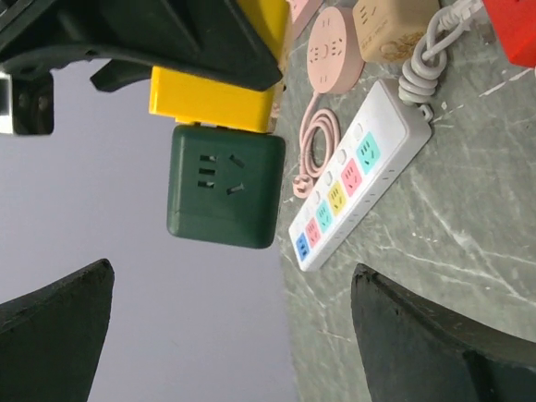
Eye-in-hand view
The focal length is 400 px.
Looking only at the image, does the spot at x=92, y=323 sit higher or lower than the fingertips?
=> lower
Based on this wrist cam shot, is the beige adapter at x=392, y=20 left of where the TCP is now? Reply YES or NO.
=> NO
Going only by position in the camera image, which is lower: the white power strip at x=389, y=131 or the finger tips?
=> the finger tips
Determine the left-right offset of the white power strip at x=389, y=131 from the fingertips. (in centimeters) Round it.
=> right: 14
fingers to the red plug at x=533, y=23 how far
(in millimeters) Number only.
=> 213
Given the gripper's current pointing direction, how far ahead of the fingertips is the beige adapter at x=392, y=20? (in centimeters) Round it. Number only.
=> 26
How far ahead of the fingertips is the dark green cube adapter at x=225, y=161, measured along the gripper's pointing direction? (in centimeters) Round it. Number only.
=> 7
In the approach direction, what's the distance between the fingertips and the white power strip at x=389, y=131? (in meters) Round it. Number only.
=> 0.24
